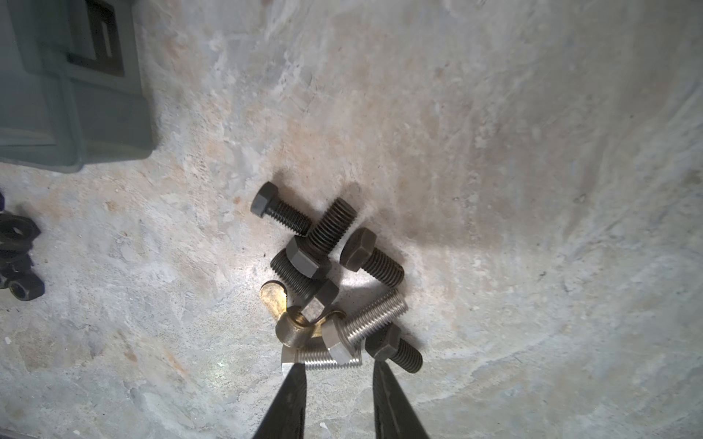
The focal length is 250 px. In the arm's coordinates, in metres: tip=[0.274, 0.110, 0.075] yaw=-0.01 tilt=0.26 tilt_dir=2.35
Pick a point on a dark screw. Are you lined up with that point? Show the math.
Dark screw: at (360, 255)
Spot straight below the gripper: (355, 292)
Gap right in the image ≈ 0.005 m
Gap up in the image ≈ 0.031 m
Image right, in the arm's axes = (cos(yaw), sin(yaw)) = (cos(-0.01), sin(-0.01)) = (1.000, -0.010)
Image up, in the arm's axes = (-sin(yaw), cos(yaw)) = (0.010, 1.000)
Move = gap right · image right + gap up · image up = 0.005 · (1.000, -0.010) + 0.031 · (0.010, 1.000) = (0.005, 0.031) m
New position = tip + move = (0.274, 0.110) + (0.005, 0.031) = (0.279, 0.141) m
Distance to move = √(0.005² + 0.031²) = 0.031 m
Lined up (within 0.02 m)? 0.031 ≥ 0.02, so no
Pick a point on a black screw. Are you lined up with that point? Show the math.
Black screw: at (386, 346)
Spot straight below the gripper: (355, 292)
Gap right in the image ≈ 0.020 m
Gap up in the image ≈ -0.018 m
Image right, in the arm's axes = (cos(yaw), sin(yaw)) = (cos(-0.01), sin(-0.01)) = (1.000, -0.010)
Image up, in the arm's axes = (-sin(yaw), cos(yaw)) = (0.010, 1.000)
Move = gap right · image right + gap up · image up = 0.020 · (1.000, -0.010) + (-0.018) · (0.010, 1.000) = (0.020, -0.018) m
New position = tip + move = (0.274, 0.110) + (0.020, -0.018) = (0.294, 0.092) m
Distance to move = √(0.020² + (-0.018)²) = 0.027 m
Lined up (within 0.02 m)? 0.027 ≥ 0.02, so no
